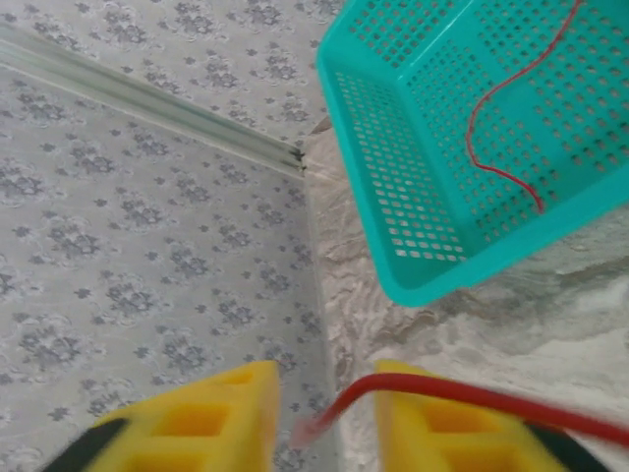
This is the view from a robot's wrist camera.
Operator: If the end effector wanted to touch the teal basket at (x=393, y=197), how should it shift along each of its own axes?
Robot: 6.3 cm to the right, 4.7 cm down, 26.2 cm forward.
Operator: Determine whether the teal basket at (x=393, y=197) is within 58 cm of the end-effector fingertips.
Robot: Yes.
